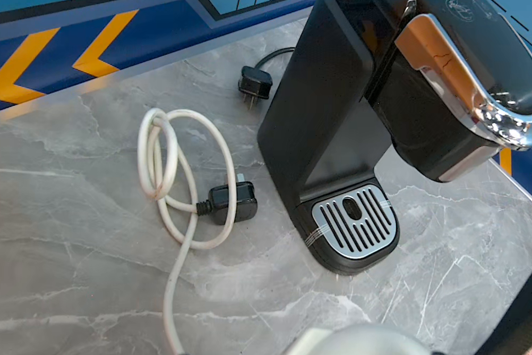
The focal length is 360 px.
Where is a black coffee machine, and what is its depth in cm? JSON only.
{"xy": [414, 69], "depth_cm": 24.9}
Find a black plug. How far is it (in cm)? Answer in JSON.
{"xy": [215, 206], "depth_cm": 34.2}
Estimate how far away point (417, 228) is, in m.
0.45
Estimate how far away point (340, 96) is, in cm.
29.8
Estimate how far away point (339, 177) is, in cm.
39.5
